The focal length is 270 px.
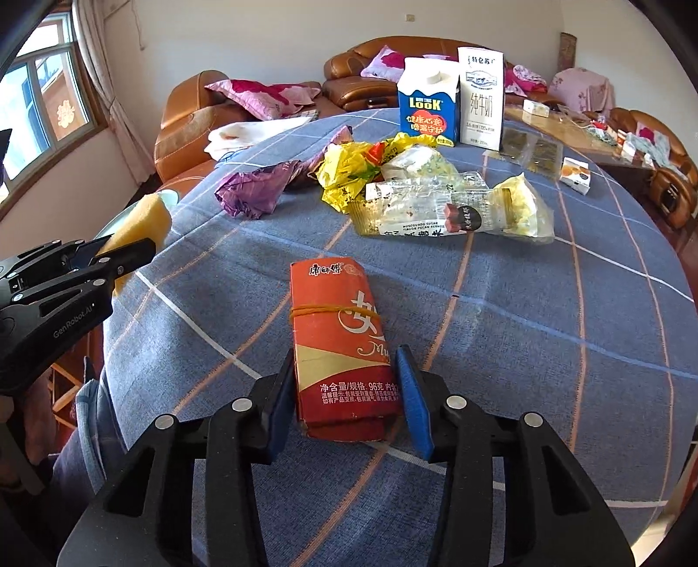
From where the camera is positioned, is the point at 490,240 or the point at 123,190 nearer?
the point at 490,240

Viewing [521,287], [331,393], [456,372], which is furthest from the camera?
[521,287]

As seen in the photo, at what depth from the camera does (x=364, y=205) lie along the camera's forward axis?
175 millimetres

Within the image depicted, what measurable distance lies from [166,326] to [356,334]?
0.123 metres

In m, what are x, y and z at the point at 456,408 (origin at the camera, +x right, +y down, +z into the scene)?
(0.034, 0.038, 0.072)

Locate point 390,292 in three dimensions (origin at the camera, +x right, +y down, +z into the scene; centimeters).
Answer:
(2.6, 0.4, 15.3)

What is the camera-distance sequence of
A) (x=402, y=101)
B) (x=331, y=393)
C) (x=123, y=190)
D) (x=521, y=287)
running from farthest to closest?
(x=123, y=190) → (x=402, y=101) → (x=521, y=287) → (x=331, y=393)

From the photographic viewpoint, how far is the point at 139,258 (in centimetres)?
13.9

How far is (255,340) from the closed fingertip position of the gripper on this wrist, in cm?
5.3

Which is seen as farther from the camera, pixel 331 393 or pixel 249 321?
pixel 249 321

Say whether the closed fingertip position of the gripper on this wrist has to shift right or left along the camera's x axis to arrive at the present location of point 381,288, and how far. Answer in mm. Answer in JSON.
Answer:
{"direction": "right", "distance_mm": 20}

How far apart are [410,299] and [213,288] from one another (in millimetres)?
128

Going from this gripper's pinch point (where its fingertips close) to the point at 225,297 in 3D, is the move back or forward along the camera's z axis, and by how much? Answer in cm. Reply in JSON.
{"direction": "forward", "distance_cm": 3.4}

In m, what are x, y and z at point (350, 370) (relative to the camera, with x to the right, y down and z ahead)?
(0.002, 0.033, 0.101)

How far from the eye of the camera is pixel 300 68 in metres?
1.859

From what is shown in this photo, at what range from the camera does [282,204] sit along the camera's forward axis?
0.230m

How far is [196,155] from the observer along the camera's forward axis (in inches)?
38.27

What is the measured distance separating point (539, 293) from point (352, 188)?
0.503 ft

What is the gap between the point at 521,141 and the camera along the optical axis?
270 mm

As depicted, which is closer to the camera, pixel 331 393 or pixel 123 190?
pixel 331 393

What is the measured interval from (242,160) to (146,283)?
0.210m

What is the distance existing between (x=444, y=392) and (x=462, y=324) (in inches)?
2.32

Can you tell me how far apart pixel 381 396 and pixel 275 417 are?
0.042 m

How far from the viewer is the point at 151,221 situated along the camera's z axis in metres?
0.150

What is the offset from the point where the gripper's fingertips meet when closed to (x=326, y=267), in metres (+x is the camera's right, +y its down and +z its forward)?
(-0.011, -0.046, 0.013)

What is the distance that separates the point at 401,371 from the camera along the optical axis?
4.05 inches

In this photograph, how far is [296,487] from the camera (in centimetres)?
8.7
